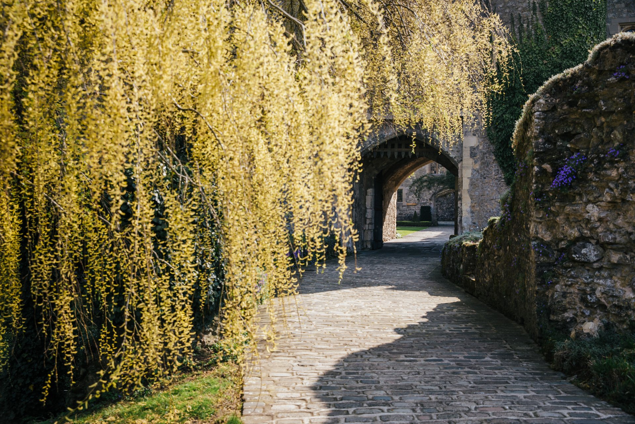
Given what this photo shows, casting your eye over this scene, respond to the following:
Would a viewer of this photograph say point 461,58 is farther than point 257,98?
Yes

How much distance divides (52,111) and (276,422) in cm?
253

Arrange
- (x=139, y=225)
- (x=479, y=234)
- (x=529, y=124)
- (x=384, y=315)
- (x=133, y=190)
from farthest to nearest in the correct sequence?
1. (x=479, y=234)
2. (x=384, y=315)
3. (x=529, y=124)
4. (x=133, y=190)
5. (x=139, y=225)

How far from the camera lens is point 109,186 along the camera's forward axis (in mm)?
2859

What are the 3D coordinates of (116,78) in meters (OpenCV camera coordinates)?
(-0.82, -0.55, 2.01)

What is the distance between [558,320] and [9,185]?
5064mm

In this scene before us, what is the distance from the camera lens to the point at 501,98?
1370 centimetres

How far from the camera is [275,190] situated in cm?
285

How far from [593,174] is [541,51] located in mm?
9838

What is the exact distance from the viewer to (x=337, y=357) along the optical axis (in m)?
5.09

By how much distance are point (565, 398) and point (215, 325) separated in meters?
3.65

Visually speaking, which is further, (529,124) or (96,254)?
(529,124)

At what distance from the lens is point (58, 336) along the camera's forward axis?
3.50 meters

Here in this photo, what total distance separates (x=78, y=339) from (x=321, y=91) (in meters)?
3.85

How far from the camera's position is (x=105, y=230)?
2945 mm

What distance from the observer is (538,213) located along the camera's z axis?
541 centimetres

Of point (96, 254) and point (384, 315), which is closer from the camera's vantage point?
point (96, 254)

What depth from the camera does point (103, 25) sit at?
6.84 feet

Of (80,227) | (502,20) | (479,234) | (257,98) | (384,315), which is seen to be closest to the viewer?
(257,98)

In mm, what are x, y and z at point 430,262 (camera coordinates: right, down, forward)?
(3301, 1470, 14320)

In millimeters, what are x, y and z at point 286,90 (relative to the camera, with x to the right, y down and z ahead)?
(-174, -693, 2803)

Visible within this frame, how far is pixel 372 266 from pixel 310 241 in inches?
414

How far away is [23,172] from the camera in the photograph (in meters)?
2.92
